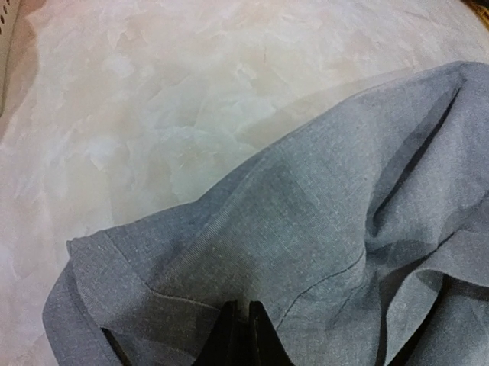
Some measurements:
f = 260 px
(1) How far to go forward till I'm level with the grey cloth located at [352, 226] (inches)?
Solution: Approximately 1.0in
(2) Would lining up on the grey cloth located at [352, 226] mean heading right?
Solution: Yep
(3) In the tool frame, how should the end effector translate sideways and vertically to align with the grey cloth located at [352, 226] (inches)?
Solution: 1.9in to the right, 0.9in up
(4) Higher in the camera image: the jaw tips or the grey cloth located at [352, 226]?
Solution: The grey cloth located at [352, 226]
